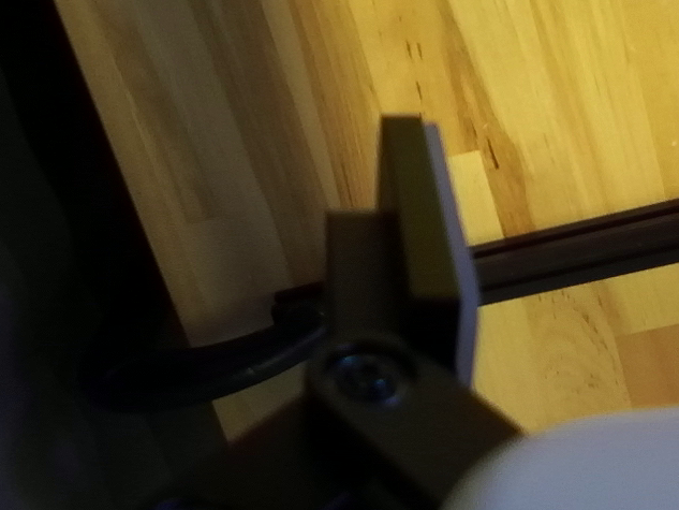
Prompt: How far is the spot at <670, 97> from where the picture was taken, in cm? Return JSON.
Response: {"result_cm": 47.1}

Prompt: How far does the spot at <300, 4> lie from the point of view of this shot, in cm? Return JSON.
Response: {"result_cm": 46.2}

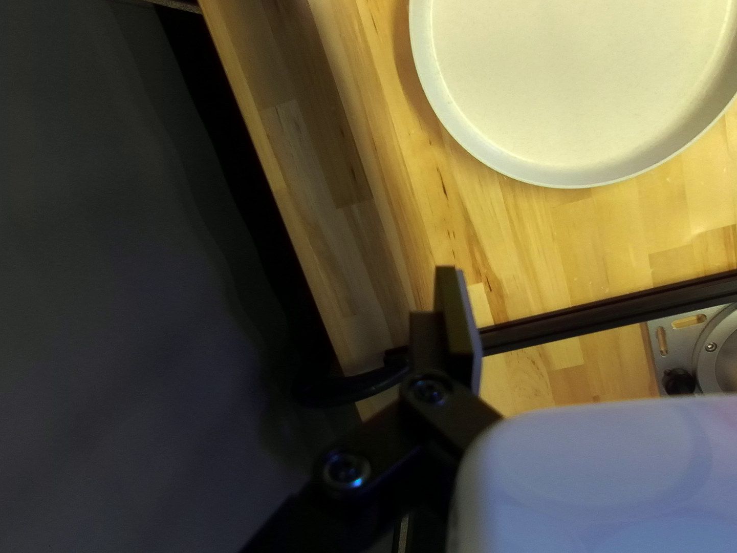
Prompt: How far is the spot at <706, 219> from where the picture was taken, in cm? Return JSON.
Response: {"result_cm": 43.4}

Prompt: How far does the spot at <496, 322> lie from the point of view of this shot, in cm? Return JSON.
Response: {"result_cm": 49.2}

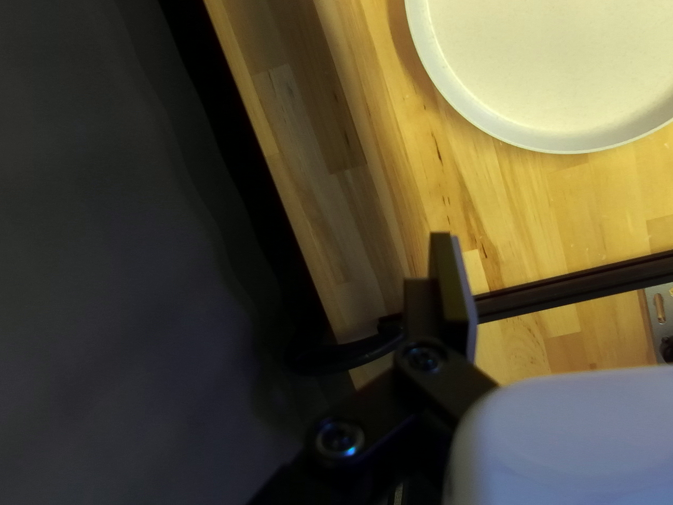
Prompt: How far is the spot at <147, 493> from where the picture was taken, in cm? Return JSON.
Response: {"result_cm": 41.2}

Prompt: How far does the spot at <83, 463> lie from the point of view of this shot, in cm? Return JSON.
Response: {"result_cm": 37.1}

